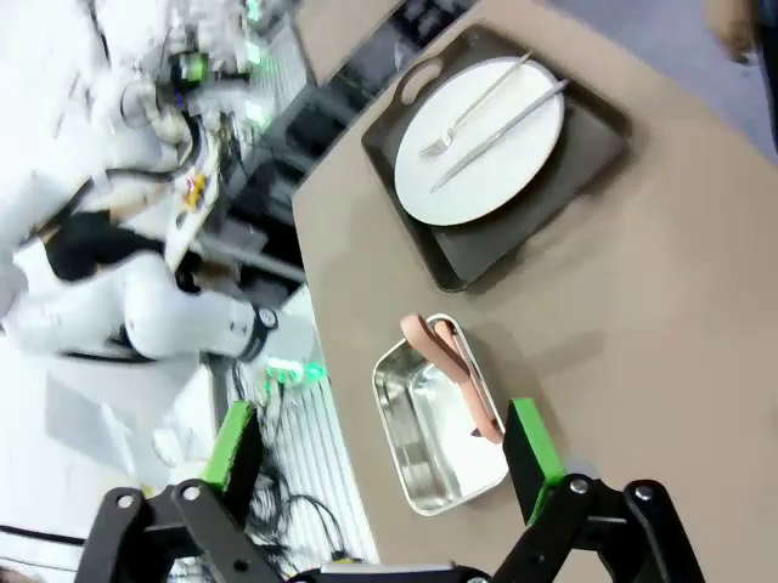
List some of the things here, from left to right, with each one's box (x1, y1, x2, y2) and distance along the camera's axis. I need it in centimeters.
1. dark gray tray: [362, 26, 631, 292], 42.8 cm
2. metal container with handle: [372, 313, 508, 516], 47.1 cm
3. white plate: [395, 57, 564, 226], 49.2 cm
4. silver fork: [419, 51, 531, 157], 59.2 cm
5. silver knife: [430, 79, 569, 193], 52.6 cm

